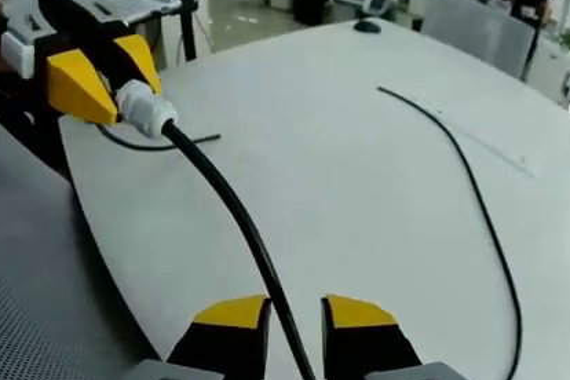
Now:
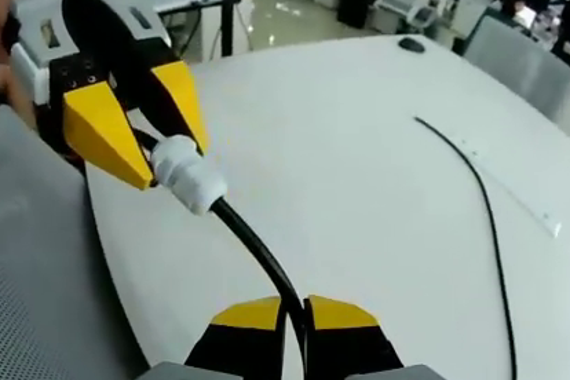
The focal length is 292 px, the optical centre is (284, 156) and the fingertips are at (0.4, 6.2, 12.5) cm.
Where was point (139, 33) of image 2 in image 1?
[103, 18]
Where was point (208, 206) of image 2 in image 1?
[161, 126]
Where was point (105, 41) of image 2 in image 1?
[76, 25]
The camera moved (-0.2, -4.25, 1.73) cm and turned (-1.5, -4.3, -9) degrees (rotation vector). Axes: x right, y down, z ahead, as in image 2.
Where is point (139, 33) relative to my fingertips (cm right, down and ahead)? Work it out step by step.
In image 1: (103, 18)
Lens distortion: too large to triangulate
Estimated depth ~ 13.2 cm
Right of the camera ~ -7.7 cm
Down from the camera ~ -6.6 cm
From the fingertips = (right, down, depth) - fingertips = (-7.7, -6.6, 13.2) - (0.4, 6.2, 12.5) = (-8.1, -12.8, 0.7) cm
Between the fingers? no
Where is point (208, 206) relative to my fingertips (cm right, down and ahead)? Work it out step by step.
In image 1: (161, 126)
Lens distortion: small
Corrected for the turn = (161, 126) rotated by (1.5, 4.3, 9) degrees = (192, 102)
Parallax in y = 102 - 206 = -104 px
Pixels from centre = 102 - 156 = -54 px
Depth = (focal length * move down - pixels from centre * move ahead) / parallax = (292 * (-4.25) - (-54) * 1.73) / (-104) = (-1241 - (-93.42)) / (-104) = -1147.58 / (-104) = 11.0 cm
Right of the camera = (x - centre x) * depth / focal length = (208 - 284) * 11.0 / 292 = -2.9 cm
Down from the camera = (y - centre y) * depth / focal length = (206 - 156) * 11.0 / 292 = 1.9 cm
From the fingertips = (right, down, depth) - fingertips = (-2.9, 1.9, 11.0) - (0.4, 6.2, 12.5) = (-3.3, -4.3, -1.5) cm
Between the fingers? no
